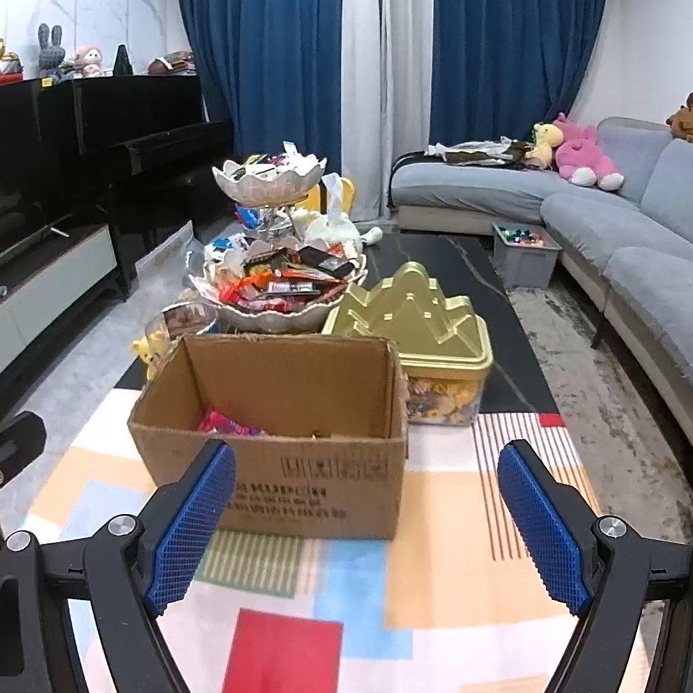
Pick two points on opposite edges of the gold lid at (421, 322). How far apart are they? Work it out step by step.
Real size ≈ 19.2 cm
Edge pixels: (348, 286), (492, 358)
Apparent size = sqrt((492 - 348)^2 + (358 - 286)^2) = 161 px
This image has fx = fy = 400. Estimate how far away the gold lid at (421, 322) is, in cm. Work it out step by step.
Depth = focal length * real size / apparent size = 400 * 19.2 / 161 = 47.7 cm
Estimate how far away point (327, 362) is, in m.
0.420
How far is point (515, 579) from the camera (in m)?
0.319
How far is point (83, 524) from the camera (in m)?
0.344
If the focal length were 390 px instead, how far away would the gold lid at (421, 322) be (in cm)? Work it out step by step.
Depth = focal length * real size / apparent size = 390 * 19.2 / 161 = 46.5 cm
